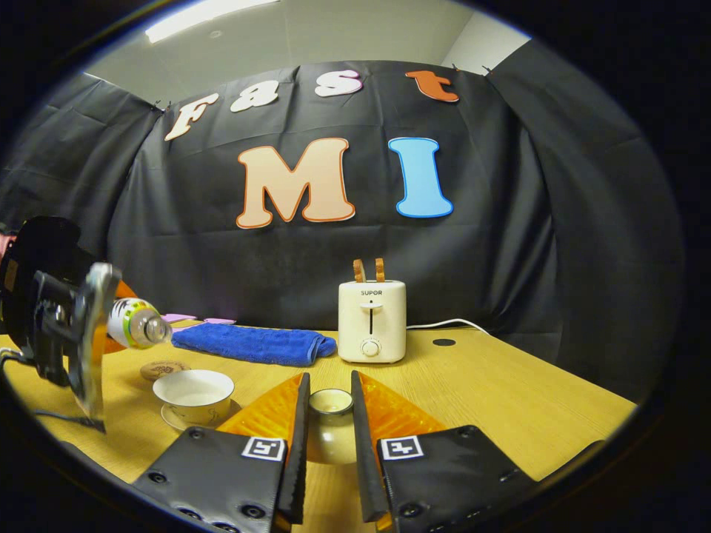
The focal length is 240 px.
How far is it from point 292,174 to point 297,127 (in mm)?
233

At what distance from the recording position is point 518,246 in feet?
2.022

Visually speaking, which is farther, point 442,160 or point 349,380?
point 442,160

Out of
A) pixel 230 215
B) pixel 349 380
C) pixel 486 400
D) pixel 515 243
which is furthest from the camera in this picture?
pixel 230 215

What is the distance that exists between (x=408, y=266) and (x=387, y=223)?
162mm

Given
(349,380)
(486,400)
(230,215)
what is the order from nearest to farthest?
(486,400), (349,380), (230,215)

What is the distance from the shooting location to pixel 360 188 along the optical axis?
71.7cm

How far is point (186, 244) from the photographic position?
2.555ft

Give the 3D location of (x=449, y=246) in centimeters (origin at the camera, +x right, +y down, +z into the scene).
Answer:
(29.1, -7.2, 69.1)

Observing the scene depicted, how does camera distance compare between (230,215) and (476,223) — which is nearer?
(476,223)

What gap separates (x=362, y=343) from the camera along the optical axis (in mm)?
423

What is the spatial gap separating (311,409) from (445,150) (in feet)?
2.802

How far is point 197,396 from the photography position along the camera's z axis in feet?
0.610

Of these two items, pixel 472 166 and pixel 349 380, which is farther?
pixel 472 166

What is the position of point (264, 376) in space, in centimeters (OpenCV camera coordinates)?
(-15.7, 22.1, 35.5)

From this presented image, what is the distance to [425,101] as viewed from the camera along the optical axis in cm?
68.0

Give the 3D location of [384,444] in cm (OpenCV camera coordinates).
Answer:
(1.3, 7.2, 6.2)

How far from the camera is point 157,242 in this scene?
0.782 meters

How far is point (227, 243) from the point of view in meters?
0.761

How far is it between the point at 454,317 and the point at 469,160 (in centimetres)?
59.3

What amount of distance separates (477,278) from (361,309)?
461 millimetres

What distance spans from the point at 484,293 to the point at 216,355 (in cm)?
78.0

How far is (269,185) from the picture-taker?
2.394ft
